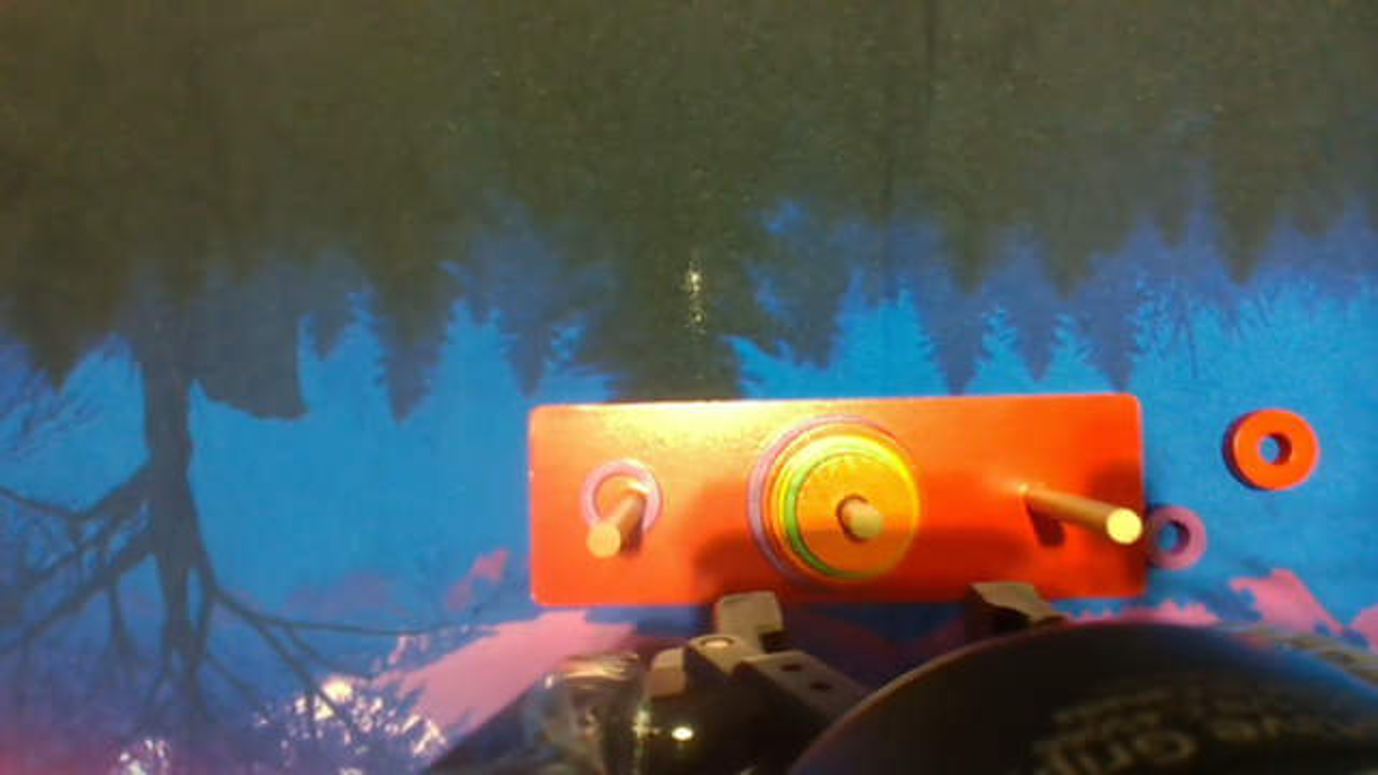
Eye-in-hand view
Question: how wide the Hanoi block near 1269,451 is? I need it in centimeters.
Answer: 2.8 cm wide.

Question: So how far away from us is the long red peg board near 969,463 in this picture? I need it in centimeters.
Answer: 28.7 cm, roughly.

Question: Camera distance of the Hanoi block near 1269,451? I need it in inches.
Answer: Roughly 11.6 in.

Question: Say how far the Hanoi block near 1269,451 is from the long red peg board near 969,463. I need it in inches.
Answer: I get 3.7 in.

